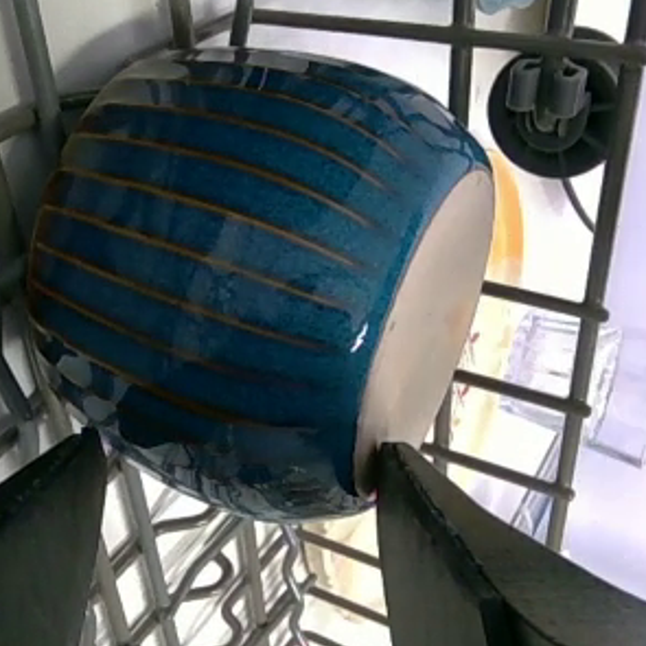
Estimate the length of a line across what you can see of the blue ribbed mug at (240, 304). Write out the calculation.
Actual span ≈ 7.6 cm
Opposite edges: (180, 488), (323, 58)
Span in pixels = sqrt((323 - 180)^2 + (488 - 58)^2) = 453 px
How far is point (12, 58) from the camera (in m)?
0.15
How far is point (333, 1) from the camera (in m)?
0.23
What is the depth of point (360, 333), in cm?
12.5
